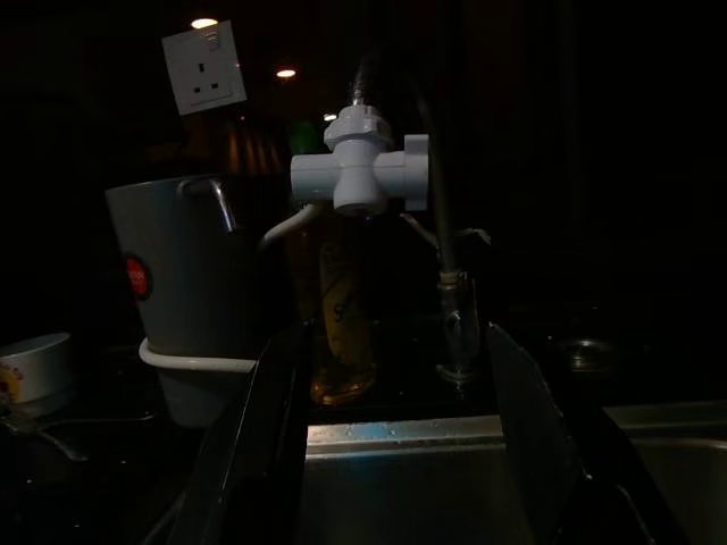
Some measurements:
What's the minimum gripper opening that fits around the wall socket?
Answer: 3.2 inches.
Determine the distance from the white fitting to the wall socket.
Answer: 13.1 inches.
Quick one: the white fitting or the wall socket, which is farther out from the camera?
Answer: The wall socket.
